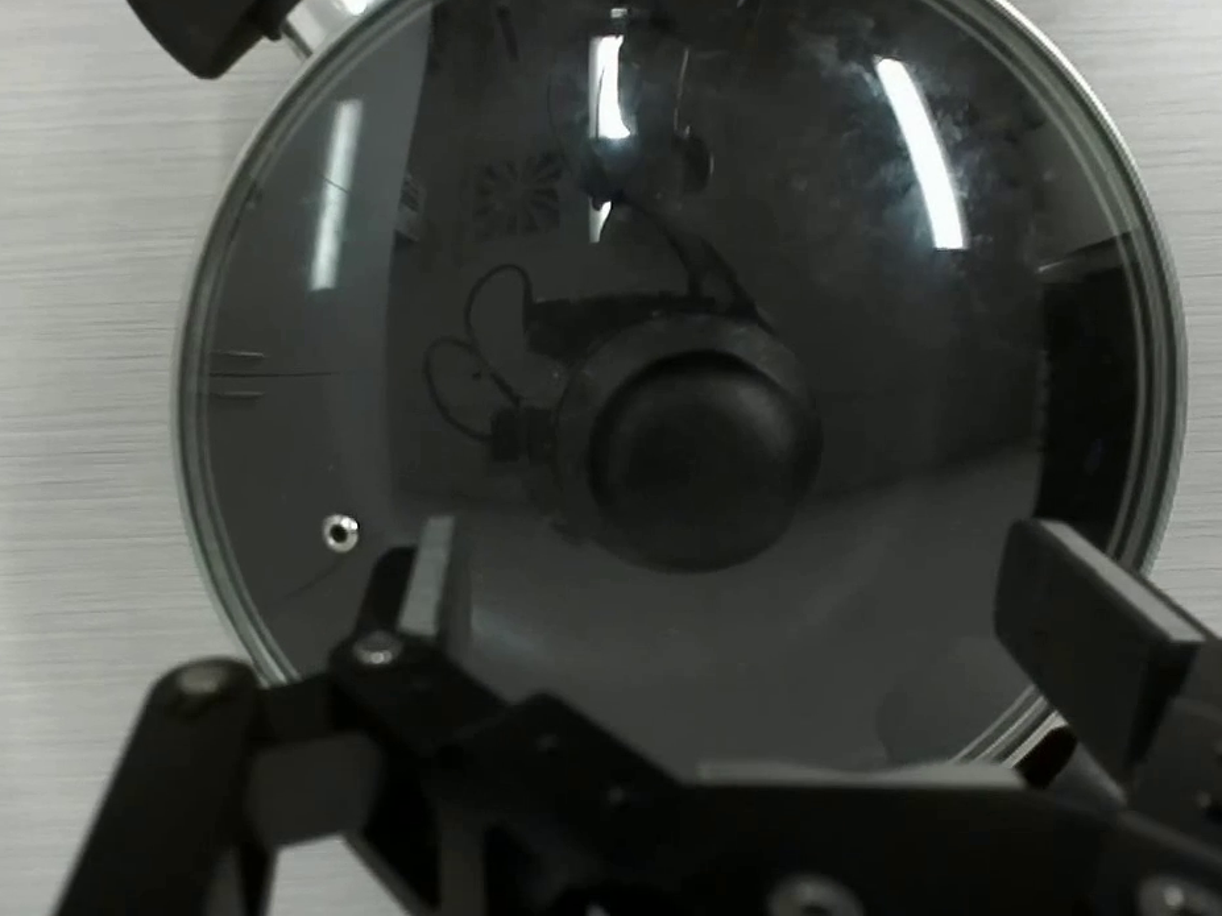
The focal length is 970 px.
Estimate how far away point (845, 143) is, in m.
0.225
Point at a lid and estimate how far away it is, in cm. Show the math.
Location: (684, 287)
Edge pixels: (181, 368), (1179, 368)
Size in pixels = 1179 - 181 = 998 px
True size ≈ 24.6 cm
Depth = focal length · true size / size in pixels = 970 · 24.6 / 998 = 23.9 cm
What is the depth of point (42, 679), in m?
0.375
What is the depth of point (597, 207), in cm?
23.1
